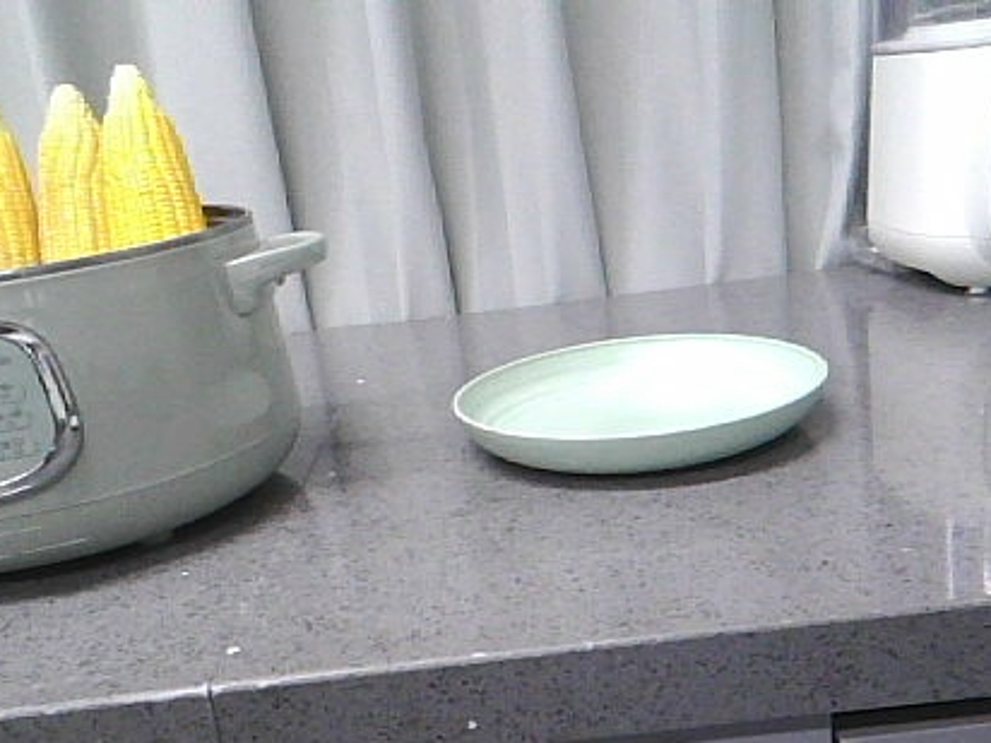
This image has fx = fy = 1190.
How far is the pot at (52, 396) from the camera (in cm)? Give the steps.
Actual size ≈ 12.5 cm
Edges: (34, 269), (75, 557)
Size in the image = √((75 − 34)² + (557 − 269)²) = 291 px
Distance = focal length × actual size ÷ size in the image = 1190 × 12.5 ÷ 291 = 51.1 cm
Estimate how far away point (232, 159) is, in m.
0.967
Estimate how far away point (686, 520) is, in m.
0.523
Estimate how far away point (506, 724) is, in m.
0.437
